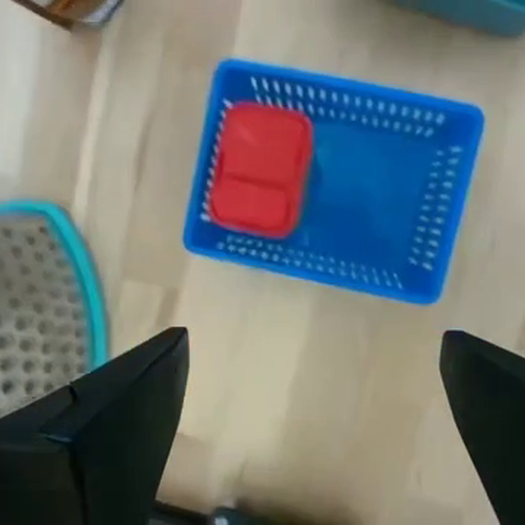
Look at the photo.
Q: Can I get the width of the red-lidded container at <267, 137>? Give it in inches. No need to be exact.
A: 2 in.
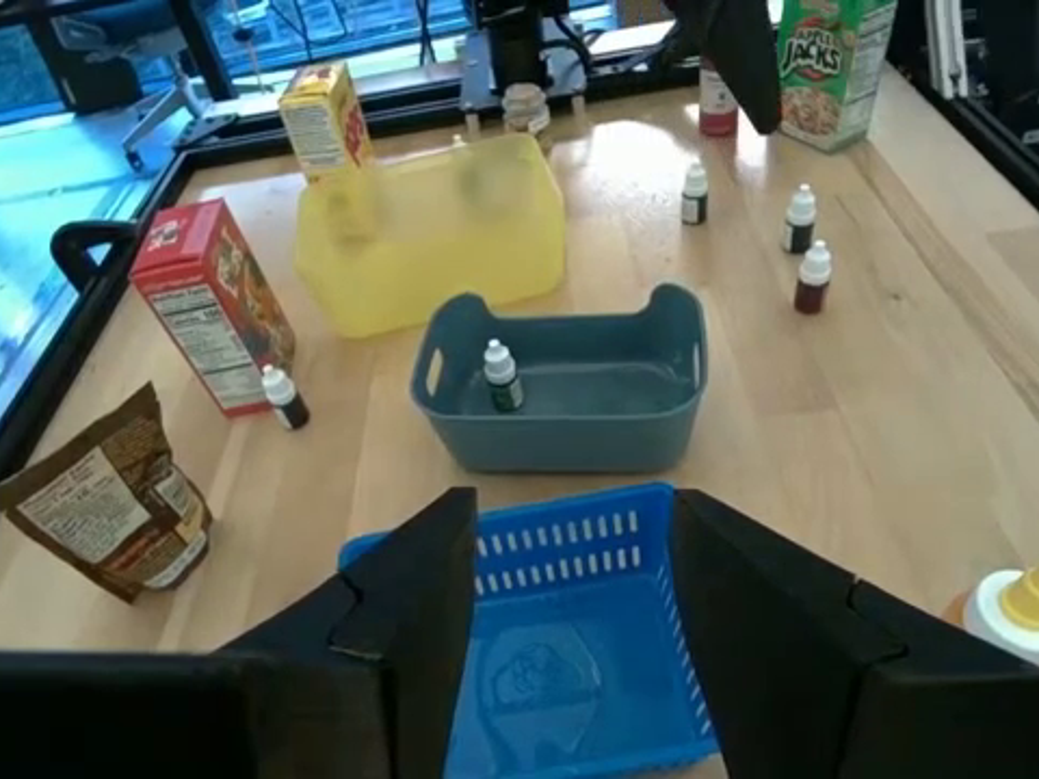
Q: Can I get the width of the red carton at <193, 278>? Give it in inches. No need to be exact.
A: 3 in.
